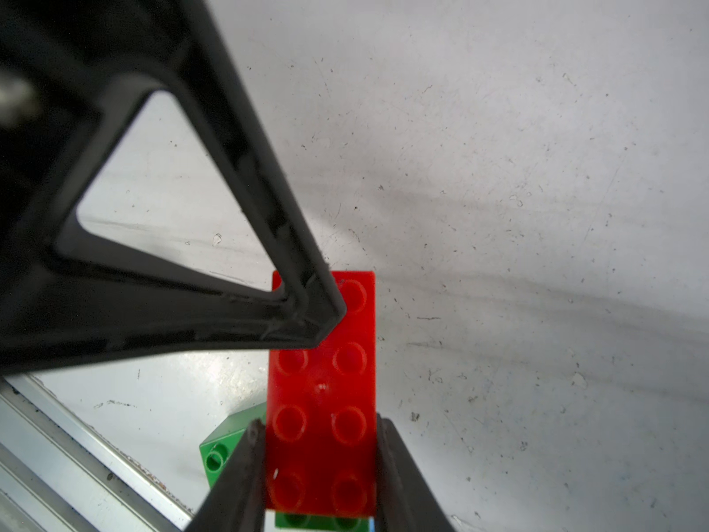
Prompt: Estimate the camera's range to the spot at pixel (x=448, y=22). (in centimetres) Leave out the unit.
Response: 20.9

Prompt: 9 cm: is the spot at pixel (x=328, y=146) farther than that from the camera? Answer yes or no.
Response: Yes

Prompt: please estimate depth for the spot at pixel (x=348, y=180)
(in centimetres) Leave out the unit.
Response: 19.3

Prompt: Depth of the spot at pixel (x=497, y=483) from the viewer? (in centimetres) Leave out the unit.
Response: 17.6

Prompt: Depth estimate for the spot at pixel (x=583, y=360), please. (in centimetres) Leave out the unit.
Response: 18.6

